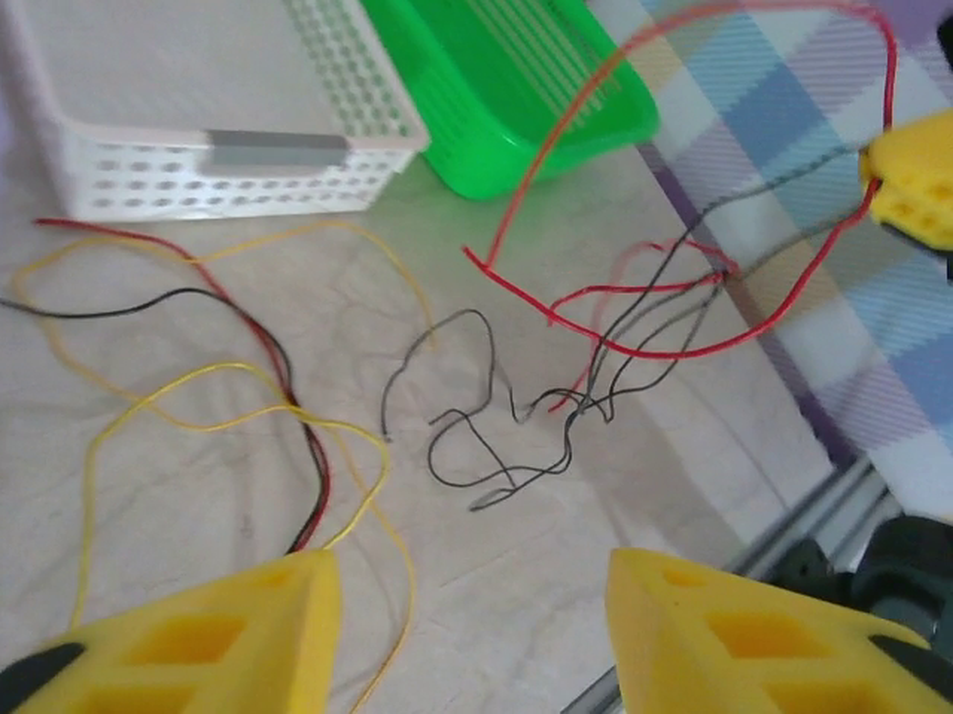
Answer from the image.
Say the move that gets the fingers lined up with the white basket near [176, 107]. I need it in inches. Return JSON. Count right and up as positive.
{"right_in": -7.6, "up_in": 2.1}
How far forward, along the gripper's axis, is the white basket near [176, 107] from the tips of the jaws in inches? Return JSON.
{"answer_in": 13.8}
